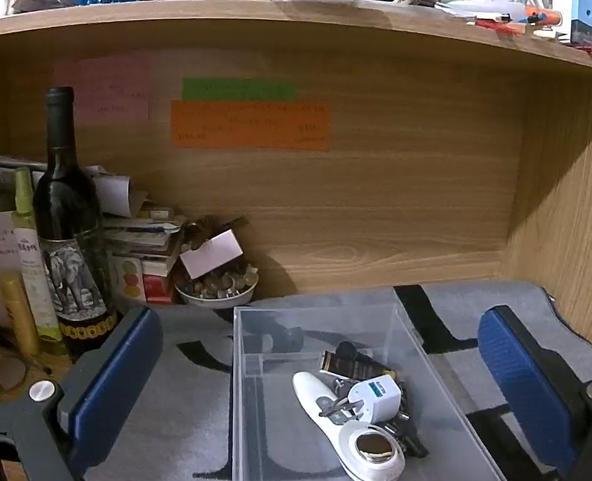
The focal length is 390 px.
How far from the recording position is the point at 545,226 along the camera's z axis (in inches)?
18.67

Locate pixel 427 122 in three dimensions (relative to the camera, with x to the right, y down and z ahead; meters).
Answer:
(0.180, -0.161, 0.490)

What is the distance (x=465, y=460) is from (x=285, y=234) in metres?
0.38

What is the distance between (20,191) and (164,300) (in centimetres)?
20.4

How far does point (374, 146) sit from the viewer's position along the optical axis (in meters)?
0.50

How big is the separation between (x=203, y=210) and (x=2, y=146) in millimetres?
316

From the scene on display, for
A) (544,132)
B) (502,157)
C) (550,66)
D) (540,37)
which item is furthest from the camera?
(502,157)

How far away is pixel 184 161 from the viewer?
1.564 ft

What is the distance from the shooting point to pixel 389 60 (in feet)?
1.48

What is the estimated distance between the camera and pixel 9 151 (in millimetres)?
430

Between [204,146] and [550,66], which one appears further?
[204,146]

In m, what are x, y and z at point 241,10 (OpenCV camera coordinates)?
(-0.041, -0.159, 0.233)

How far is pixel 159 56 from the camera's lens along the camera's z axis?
0.42 m

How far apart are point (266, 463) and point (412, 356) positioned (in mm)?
156

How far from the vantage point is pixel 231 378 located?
367mm

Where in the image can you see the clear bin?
[253,428]

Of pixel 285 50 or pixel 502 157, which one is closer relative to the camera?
pixel 285 50

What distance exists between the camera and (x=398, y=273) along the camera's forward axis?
0.57m
